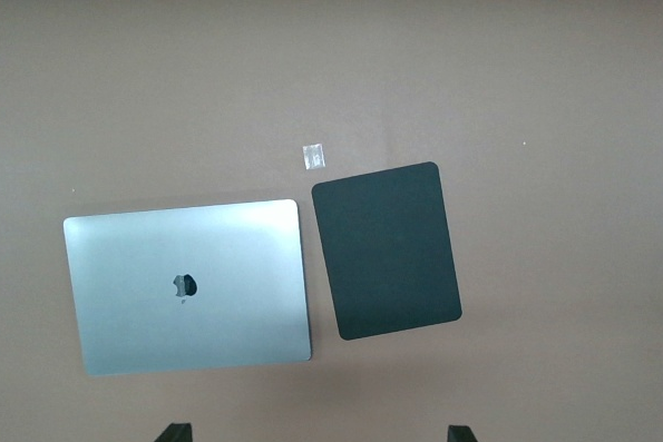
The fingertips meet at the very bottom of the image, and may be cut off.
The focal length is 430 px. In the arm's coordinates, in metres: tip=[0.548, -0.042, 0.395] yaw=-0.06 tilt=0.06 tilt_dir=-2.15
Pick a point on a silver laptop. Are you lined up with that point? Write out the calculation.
Silver laptop: pixel (182, 288)
Spot straight below the gripper: (348, 277)
Offset right in the picture ≈ -0.215 m
Offset up in the picture ≈ -0.010 m
Picture right, in the arm's axes = (cos(yaw), sin(yaw)) = (cos(-0.06), sin(-0.06)) = (0.998, -0.060)
Picture up, in the arm's axes = (-sin(yaw), cos(yaw)) = (0.060, 0.998)
Move = offset right * picture right + offset up * picture up = -0.215 * (0.998, -0.060) + (-0.010) * (0.060, 0.998) = (-0.215, 0.003) m
Target = tip + move = (0.548, -0.042) + (-0.215, 0.003) = (0.333, -0.039) m
Length of the move = sqrt((-0.215)^2 + 0.003^2) = 0.215 m
Lined up (within 0.02 m)? 0.215 >= 0.02, so no
